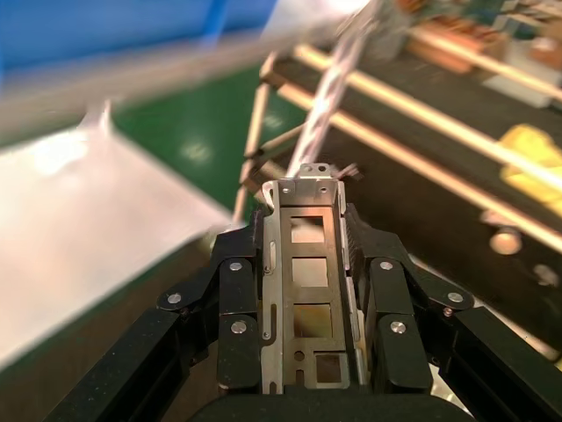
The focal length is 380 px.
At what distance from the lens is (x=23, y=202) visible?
592 mm

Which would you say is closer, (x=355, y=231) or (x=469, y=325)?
(x=469, y=325)

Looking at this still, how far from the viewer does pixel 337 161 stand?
57.97 inches

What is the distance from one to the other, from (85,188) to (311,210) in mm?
596

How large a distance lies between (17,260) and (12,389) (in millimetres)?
229

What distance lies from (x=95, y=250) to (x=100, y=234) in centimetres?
3.3

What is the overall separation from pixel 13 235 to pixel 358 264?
1.927ft

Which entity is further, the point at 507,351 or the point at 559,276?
the point at 559,276

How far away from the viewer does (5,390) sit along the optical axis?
34.9cm

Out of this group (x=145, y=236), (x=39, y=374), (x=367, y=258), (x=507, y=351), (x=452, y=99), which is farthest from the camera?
(x=452, y=99)

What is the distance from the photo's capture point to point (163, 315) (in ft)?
0.327

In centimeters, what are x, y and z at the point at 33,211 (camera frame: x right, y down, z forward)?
(-38.3, 0.1, 58.7)

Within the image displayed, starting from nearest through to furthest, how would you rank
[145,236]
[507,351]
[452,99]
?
[507,351]
[145,236]
[452,99]

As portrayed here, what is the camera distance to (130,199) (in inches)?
26.16

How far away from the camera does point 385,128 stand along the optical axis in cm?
94.2

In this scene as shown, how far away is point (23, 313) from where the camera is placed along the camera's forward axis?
1.552ft

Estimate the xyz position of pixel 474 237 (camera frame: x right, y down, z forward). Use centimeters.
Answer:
(67.8, 9.4, 133.3)

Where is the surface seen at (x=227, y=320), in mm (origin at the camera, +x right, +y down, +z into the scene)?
(-14, 28, 97)

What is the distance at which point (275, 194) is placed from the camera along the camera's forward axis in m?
0.165

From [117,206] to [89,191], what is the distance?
0.184ft

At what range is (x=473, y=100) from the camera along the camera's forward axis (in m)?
1.143

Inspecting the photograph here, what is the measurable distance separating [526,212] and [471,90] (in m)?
0.566

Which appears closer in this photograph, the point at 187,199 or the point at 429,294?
the point at 429,294
